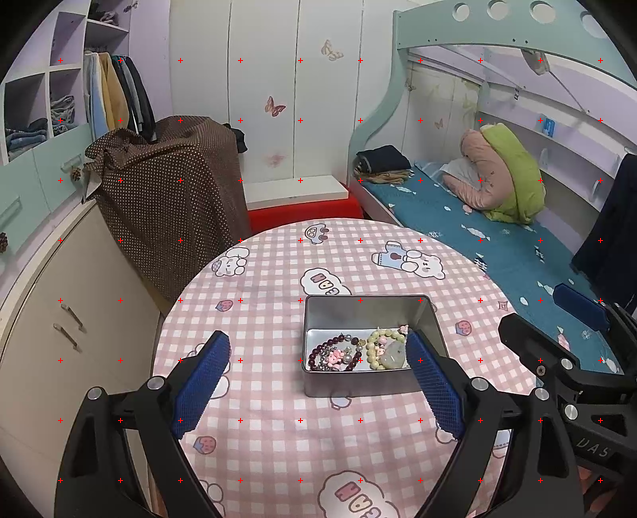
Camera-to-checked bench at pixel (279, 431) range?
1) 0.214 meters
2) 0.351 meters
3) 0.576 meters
1)
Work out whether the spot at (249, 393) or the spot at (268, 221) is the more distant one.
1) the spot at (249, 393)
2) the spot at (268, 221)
2)
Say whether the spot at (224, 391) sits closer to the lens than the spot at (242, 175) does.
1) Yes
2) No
1)
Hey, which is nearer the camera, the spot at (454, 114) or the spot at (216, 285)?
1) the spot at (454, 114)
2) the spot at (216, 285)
2)
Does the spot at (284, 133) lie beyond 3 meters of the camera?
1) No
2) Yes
1)
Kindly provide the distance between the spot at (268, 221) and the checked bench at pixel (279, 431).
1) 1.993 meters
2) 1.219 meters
2)
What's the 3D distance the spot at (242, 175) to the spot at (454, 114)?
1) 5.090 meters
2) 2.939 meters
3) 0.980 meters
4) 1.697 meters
4)
